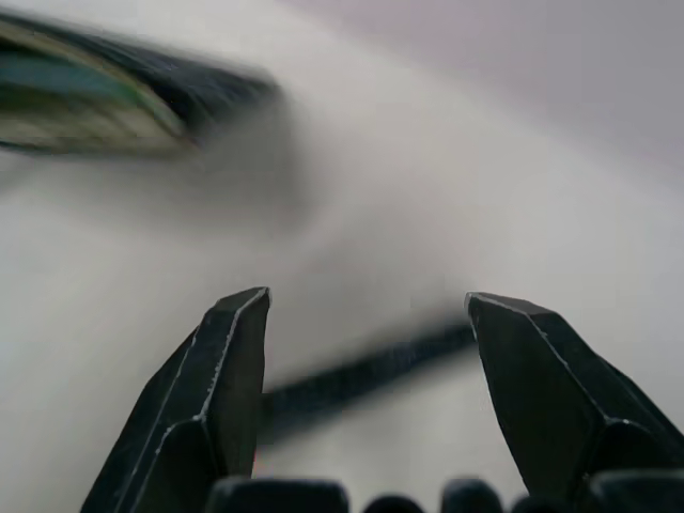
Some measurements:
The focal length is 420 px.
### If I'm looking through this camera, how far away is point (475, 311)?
About 9.9cm.

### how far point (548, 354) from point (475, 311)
About 3.1cm.

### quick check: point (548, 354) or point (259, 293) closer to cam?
Point (548, 354).

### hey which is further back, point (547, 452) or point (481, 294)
Point (481, 294).

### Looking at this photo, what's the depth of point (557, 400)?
About 6.6cm.

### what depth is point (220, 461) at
About 6.1cm.

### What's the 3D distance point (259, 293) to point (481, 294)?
About 5.2cm.

